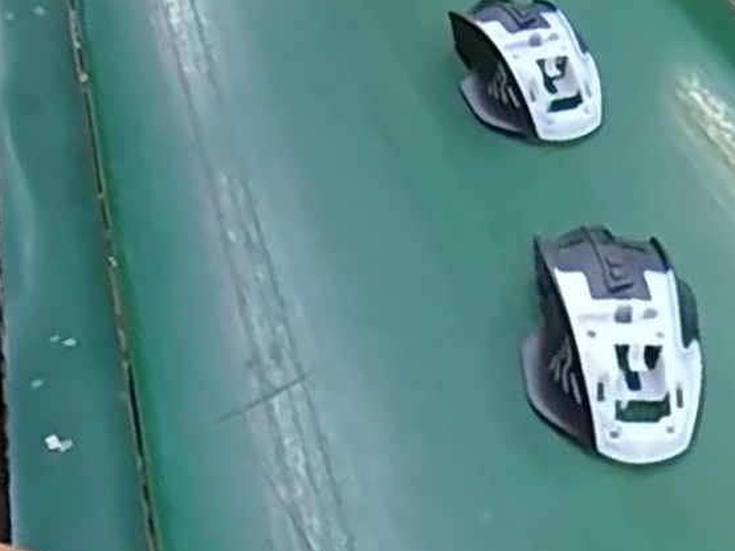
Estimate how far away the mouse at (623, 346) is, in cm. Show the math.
Edge pixels: (611, 232), (611, 461)
True span ≈ 9.8 cm
Span in pixels = 461 - 232 = 229 px
Focal length ≈ 1060 px
Distance from the camera = focal length × true span / span in pixels = 1060 × 9.8 / 229 = 45.4 cm
